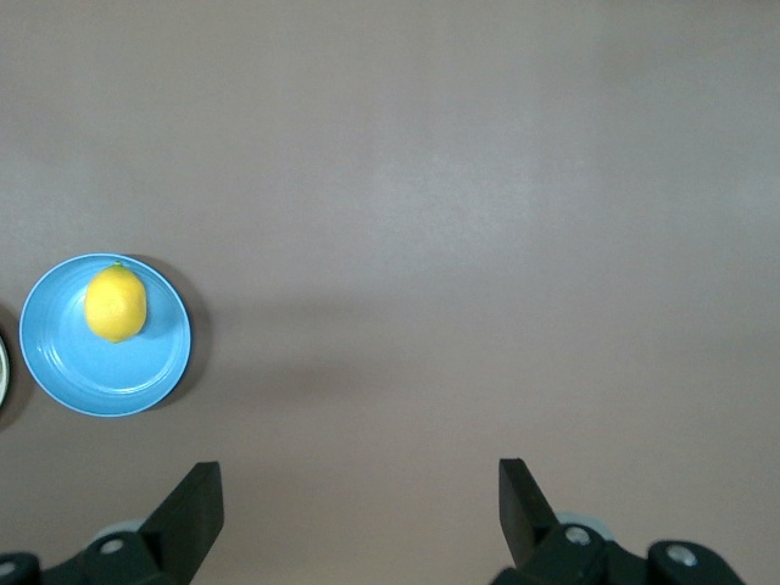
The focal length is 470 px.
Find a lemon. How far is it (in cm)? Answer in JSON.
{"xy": [115, 301], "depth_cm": 52.2}
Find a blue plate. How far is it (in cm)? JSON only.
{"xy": [99, 377], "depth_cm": 58.3}
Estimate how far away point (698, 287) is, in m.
0.61
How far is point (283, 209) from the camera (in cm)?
57.9
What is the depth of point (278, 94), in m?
0.56
